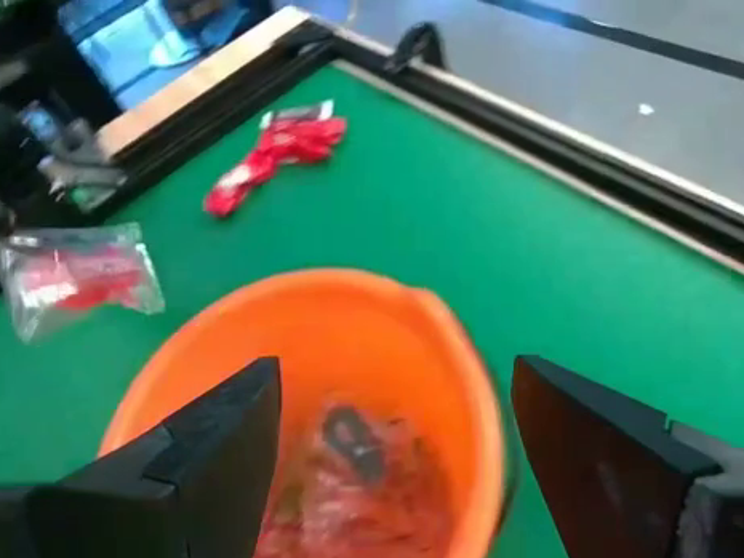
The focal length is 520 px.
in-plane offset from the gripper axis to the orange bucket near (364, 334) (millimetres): 7 to the left, 55 down
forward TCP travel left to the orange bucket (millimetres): 137
